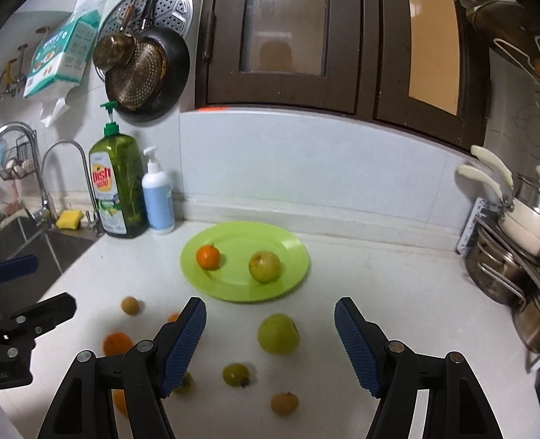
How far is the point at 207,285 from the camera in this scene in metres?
0.319

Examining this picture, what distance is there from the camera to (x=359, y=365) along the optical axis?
68 millimetres

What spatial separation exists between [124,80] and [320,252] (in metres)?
0.553

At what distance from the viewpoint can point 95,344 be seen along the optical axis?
204 mm

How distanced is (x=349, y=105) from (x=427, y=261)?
39.1cm

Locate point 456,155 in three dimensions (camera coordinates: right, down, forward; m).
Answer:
(0.422, -0.157, 0.377)

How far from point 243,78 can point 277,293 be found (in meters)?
0.443

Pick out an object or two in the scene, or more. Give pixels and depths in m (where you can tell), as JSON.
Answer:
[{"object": "rack", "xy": [519, 250]}, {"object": "green plate", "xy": [297, 250], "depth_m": 0.407}, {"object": "yellow-green apple", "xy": [265, 266], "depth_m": 0.324}, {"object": "green apple", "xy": [278, 333], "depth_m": 0.222}]

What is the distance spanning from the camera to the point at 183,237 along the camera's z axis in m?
0.453

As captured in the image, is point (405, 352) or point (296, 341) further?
point (296, 341)

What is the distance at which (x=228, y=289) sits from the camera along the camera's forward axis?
1.048 ft

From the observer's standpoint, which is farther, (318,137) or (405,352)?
(318,137)

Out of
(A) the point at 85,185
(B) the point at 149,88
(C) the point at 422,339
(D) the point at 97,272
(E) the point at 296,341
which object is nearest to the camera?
(E) the point at 296,341

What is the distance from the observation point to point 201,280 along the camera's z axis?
1.071 feet

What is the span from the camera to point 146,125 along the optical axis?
0.434 m

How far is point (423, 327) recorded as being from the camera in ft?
0.880

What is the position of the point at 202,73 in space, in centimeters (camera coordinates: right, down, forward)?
(-15.5, -33.9, 43.4)

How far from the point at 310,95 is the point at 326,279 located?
0.379 metres
